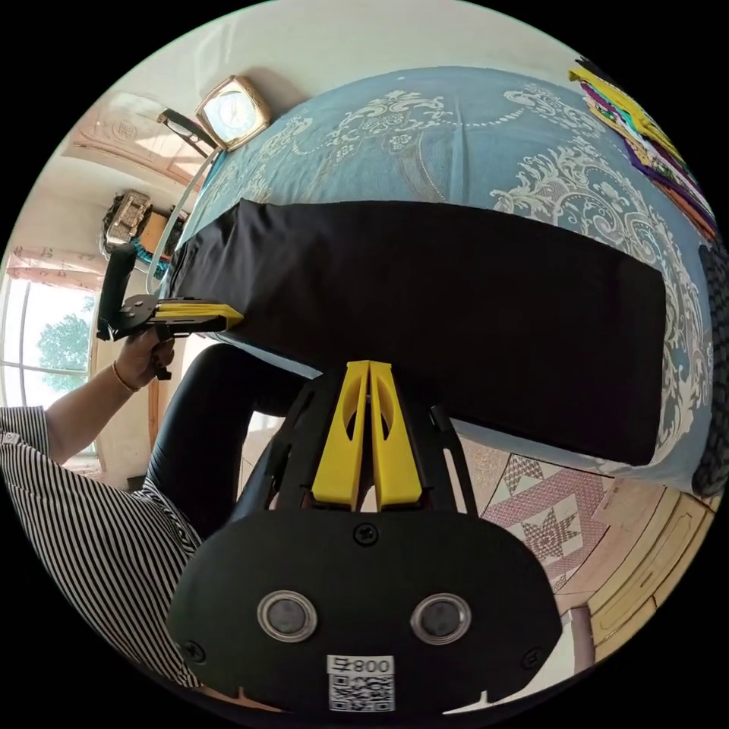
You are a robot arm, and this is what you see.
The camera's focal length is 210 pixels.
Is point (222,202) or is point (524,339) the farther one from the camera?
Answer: point (222,202)
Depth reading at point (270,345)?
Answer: 12.9 inches
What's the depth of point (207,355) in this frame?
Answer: 17.5 inches
